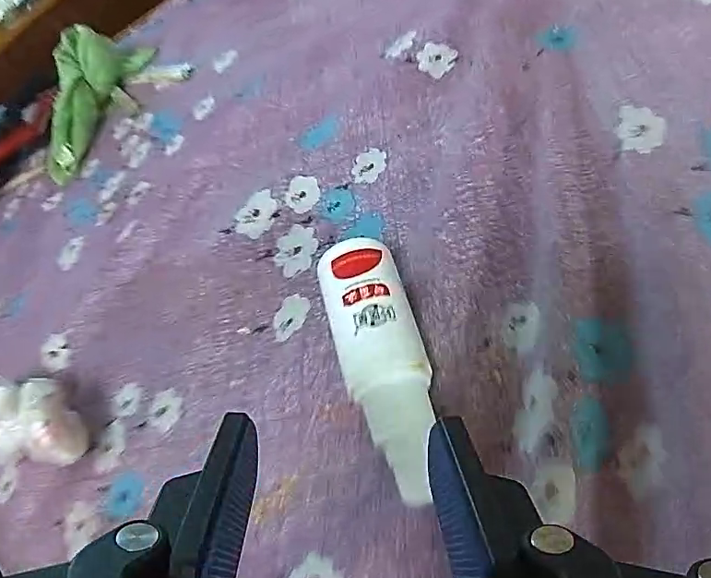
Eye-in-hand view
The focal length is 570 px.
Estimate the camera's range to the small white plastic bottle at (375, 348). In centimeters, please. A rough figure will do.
19 centimeters.
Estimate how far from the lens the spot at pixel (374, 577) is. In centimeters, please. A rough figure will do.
17 centimeters.
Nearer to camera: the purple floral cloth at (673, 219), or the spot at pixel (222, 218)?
The purple floral cloth at (673, 219).
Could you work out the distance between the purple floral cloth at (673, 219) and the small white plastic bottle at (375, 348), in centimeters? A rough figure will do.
12 centimeters.
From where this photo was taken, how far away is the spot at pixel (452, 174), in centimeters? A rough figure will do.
24 centimeters.
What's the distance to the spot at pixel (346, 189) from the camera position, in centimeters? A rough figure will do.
27 centimeters.
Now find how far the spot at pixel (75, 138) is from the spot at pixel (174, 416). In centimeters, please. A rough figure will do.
31 centimeters.
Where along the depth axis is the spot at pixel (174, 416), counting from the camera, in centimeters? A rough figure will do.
24 centimeters.
